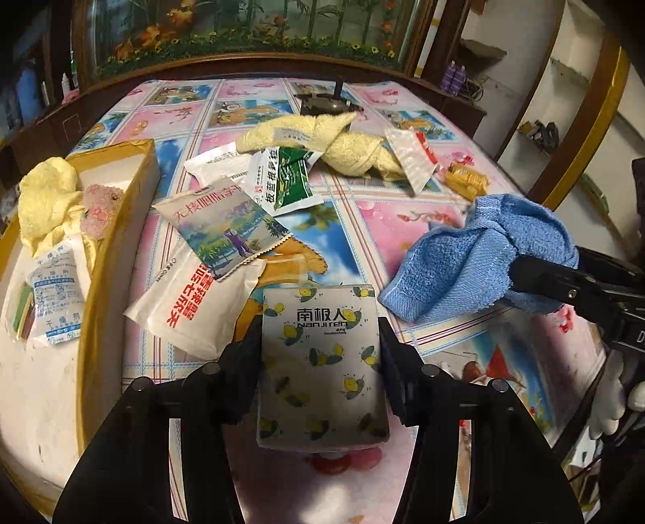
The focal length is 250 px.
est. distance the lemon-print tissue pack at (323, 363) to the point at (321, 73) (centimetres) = 133.8
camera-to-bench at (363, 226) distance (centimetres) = 20.3
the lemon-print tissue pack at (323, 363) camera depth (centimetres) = 9.8
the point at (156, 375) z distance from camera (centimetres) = 10.7
